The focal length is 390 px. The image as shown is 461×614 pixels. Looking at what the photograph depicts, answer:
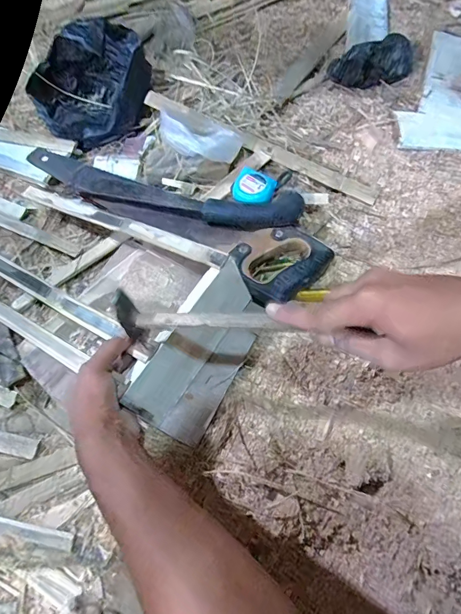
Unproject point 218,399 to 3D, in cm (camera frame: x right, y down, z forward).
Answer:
(-1.5, 11.3, 47.3)

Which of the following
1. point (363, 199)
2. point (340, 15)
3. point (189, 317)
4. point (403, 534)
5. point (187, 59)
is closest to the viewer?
point (189, 317)

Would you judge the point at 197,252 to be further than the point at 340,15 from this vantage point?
No

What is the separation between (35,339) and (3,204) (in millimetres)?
296

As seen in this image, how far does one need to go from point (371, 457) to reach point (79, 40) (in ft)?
2.537

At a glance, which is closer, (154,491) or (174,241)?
(154,491)

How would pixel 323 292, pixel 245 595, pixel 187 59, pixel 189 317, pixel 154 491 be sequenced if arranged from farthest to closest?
pixel 187 59
pixel 323 292
pixel 189 317
pixel 154 491
pixel 245 595

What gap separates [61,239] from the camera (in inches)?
23.39

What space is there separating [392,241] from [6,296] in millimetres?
563

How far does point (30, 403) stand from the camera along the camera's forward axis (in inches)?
18.92

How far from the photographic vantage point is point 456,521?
414mm

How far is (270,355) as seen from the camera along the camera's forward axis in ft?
1.622

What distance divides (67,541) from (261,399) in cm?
26.4

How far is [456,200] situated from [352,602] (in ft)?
1.856

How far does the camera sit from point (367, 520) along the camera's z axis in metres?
0.419

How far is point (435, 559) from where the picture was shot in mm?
406

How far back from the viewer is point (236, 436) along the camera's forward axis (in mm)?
458

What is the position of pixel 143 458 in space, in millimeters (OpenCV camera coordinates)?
(-76, 134, 342)

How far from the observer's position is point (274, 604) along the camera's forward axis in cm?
23.0

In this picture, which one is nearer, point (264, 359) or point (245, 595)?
point (245, 595)

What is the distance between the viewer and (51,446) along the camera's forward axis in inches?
18.41

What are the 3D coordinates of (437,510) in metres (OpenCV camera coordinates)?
(0.224, 0.219, 0.419)

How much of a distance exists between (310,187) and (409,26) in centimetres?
54.7
